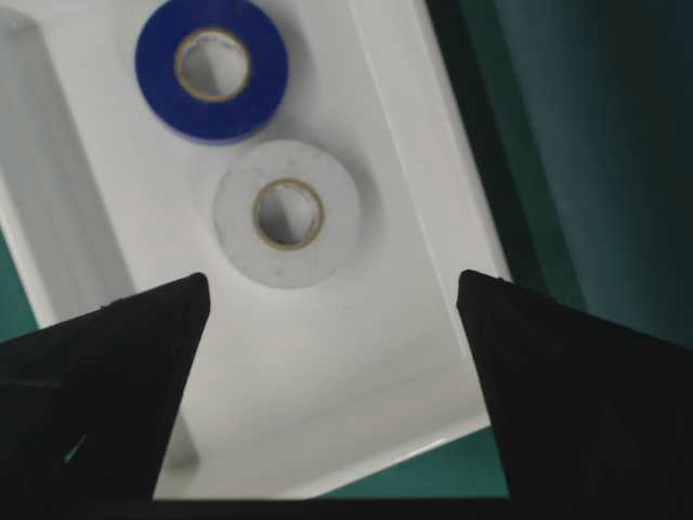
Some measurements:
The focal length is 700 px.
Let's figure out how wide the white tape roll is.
75 mm

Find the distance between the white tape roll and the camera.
364 mm

